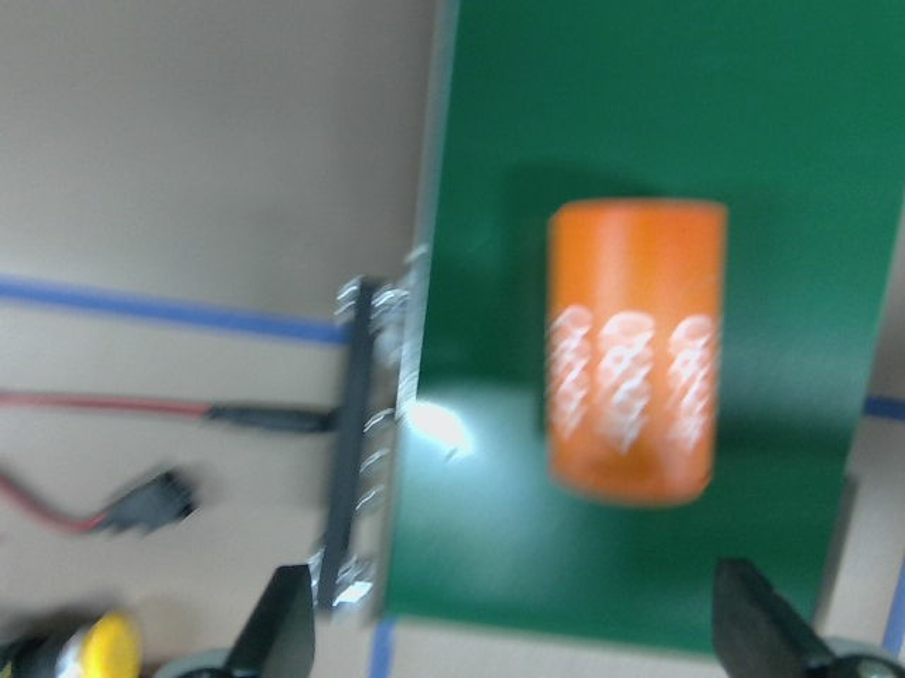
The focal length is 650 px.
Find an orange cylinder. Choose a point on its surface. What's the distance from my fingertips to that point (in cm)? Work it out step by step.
Where the fingertips would meet: pixel (507, 575), depth ≈ 16.0 cm
Orange cylinder: pixel (637, 264), depth ≈ 18.3 cm
Forward = object depth − fingertip depth = 18.3 − 16.0 = 2.3 cm
Right of the fingertips ≈ 3.8 cm
Down from the fingertips ≈ -7.9 cm
Distance = √(forward² + right² + down²) = √(2.3² + 3.8² + (-7.9)²) = 9.1 cm
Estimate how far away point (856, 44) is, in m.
0.200
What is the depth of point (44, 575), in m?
0.297
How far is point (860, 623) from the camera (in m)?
0.307
